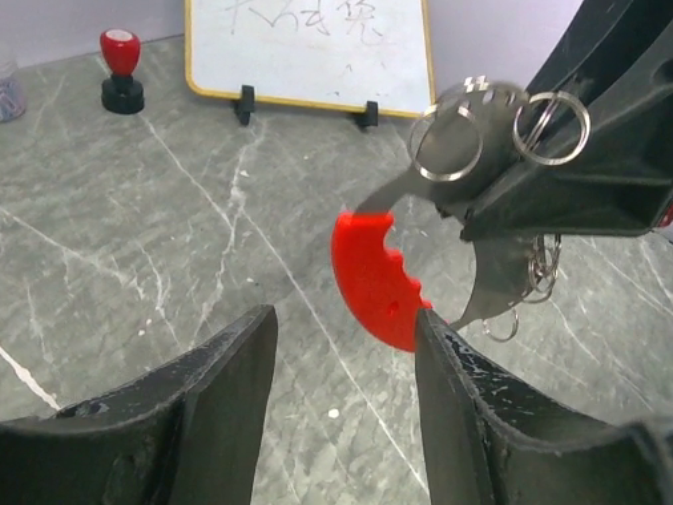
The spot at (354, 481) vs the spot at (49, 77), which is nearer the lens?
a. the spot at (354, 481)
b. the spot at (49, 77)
a
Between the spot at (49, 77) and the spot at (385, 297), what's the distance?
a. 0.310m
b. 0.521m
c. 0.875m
b
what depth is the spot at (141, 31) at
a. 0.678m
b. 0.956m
a
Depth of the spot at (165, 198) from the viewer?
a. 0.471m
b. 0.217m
a
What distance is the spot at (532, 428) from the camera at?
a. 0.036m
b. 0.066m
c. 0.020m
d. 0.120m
b
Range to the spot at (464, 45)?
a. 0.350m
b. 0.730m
b
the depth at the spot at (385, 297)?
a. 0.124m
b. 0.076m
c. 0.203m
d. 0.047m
c
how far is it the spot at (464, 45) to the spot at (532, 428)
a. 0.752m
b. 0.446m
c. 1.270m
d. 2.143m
a
